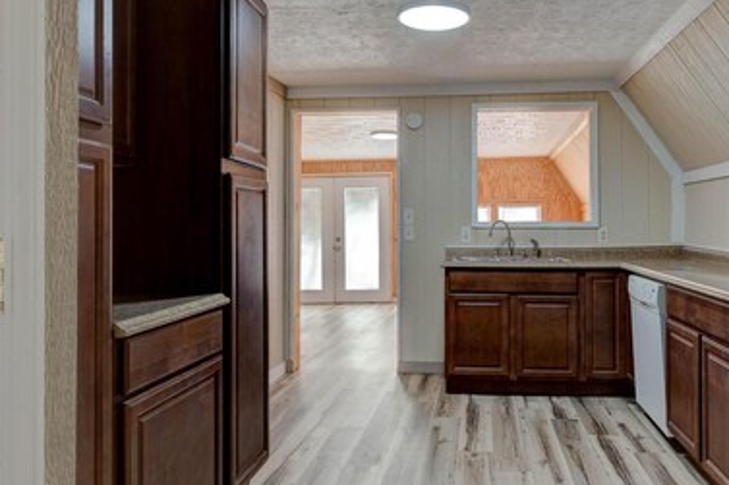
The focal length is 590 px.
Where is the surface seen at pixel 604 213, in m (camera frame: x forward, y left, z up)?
(4.24, -1.83, 0.22)

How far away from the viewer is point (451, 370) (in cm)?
393

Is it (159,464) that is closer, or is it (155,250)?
(159,464)

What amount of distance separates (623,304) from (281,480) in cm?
231

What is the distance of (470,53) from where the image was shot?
362cm

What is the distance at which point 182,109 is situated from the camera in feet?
7.31

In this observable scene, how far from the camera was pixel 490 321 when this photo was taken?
3.87 meters

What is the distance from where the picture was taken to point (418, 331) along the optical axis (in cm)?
456

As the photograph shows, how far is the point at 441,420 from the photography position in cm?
347

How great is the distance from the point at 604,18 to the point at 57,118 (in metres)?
2.85

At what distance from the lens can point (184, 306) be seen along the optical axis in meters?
2.01

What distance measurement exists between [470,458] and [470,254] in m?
1.84

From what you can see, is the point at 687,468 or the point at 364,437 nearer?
the point at 687,468

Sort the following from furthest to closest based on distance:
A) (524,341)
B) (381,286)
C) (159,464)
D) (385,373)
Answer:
1. (381,286)
2. (385,373)
3. (524,341)
4. (159,464)

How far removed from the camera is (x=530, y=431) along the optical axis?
3.20 meters

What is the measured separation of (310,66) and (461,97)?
1.17m

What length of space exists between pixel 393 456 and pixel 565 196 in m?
5.98

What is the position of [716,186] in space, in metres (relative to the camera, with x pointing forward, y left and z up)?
(3.54, -2.30, 0.36)

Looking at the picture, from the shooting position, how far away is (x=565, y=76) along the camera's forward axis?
4.12 m

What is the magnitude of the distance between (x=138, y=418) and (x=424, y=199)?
10.1ft

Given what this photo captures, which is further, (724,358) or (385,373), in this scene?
(385,373)

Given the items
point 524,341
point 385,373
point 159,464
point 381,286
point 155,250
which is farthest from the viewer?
point 381,286

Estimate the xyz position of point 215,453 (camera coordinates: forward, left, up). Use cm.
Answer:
(229, 53, -77)
